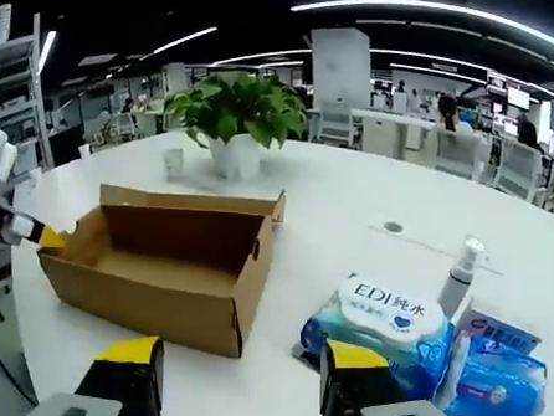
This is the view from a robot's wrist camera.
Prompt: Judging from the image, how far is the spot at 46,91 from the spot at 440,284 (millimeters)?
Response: 6269 mm

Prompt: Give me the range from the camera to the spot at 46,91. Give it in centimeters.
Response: 339.3 cm

